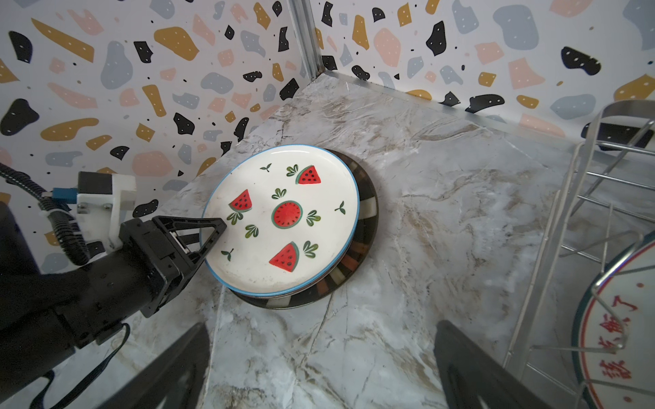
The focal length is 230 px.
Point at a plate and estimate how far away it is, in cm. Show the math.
Pixel: (285, 200)
Opposite edges: (227, 224), (357, 215)
Span in the image = √((357 - 227)² + (224 - 215)²) = 130 px
Actual span ≈ 17.0 cm
Distance = focal length × actual span / span in the image = 230 × 17.0 / 130 = 30.1 cm
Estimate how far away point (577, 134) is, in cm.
30.6
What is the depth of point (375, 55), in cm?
44.7
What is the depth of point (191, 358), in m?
0.082
